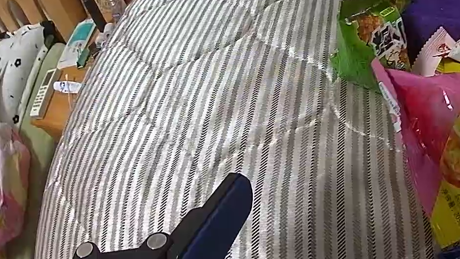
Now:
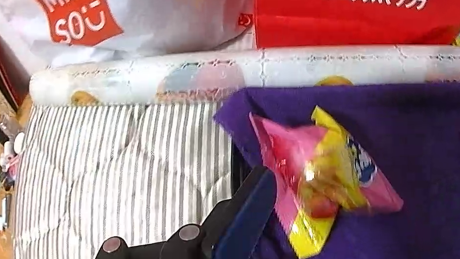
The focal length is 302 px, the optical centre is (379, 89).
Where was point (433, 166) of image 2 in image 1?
out of view
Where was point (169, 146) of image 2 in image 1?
out of view
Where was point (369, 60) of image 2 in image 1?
out of view
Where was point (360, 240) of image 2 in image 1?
out of view
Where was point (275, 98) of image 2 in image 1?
out of view
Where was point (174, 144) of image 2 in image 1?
out of view
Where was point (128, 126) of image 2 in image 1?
out of view
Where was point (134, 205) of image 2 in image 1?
out of view
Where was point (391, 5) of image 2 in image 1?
out of view
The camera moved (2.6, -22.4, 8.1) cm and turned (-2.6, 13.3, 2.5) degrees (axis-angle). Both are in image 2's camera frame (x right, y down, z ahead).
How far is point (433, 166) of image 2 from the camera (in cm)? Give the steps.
In image 1: out of view, so can't triangulate
Depth by eye ~ 27.1 cm
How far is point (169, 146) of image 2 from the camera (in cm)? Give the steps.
In image 1: out of view, so can't triangulate
Depth by eye ~ 21.4 cm
